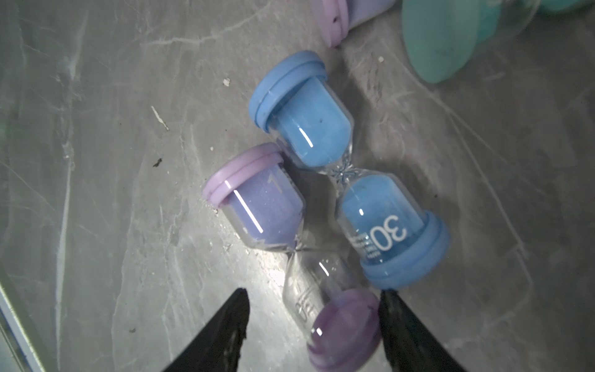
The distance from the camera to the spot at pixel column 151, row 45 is 5.4 inches.
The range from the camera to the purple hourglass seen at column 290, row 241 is 4.2 inches.
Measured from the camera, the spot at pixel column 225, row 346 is 3.1 inches away.
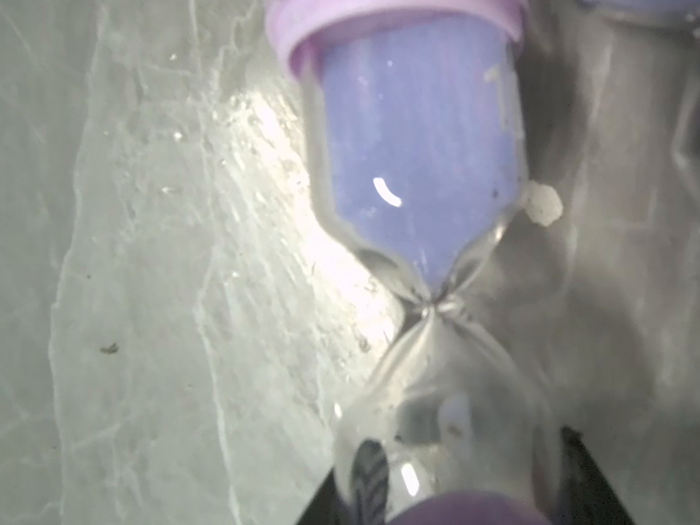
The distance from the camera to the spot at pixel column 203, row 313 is 4.8 inches.
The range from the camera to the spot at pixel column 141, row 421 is 5.3 inches.
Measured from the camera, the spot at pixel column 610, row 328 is 3.6 inches away.
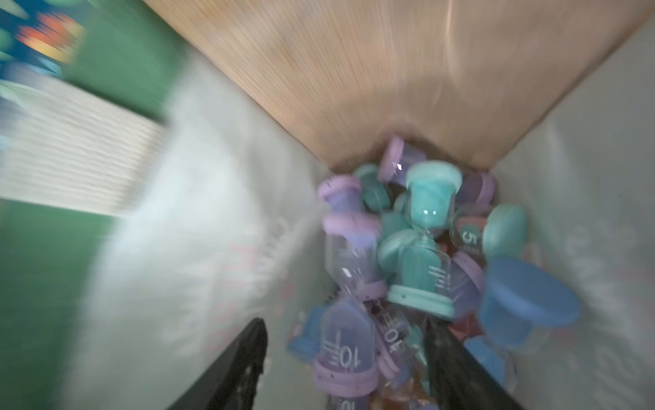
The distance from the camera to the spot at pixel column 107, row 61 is 3.0 inches.
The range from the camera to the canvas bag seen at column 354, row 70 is 4.6 inches.
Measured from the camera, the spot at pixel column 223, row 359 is 2.8 inches away.
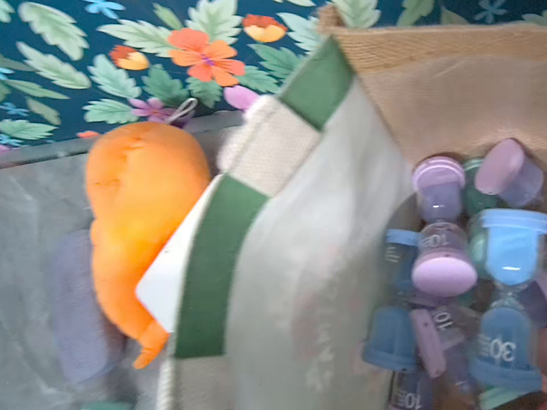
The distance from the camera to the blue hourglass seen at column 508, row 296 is 9.2 inches.
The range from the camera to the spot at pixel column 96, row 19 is 15.3 inches.
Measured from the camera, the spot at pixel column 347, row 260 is 10.3 inches away.
